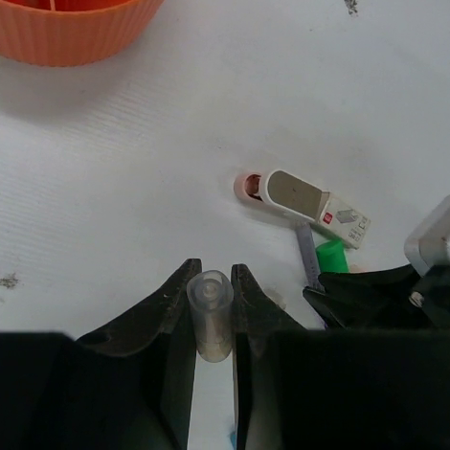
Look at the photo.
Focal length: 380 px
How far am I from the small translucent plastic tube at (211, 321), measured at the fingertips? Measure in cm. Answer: The small translucent plastic tube at (211, 321) is located 3.4 cm from the end effector's fingertips.
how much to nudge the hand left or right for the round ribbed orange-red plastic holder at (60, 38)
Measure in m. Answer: Centering the tool tip on the round ribbed orange-red plastic holder at (60, 38) calls for a sideways translation of 0.073 m left.
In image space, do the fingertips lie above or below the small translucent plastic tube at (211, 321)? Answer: The fingertips appear above the small translucent plastic tube at (211, 321) in the photo.
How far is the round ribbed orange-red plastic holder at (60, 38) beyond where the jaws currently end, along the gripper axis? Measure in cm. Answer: Moving straight along its axis, the tool tip reaches the level of the round ribbed orange-red plastic holder at (60, 38) after 9.5 cm.
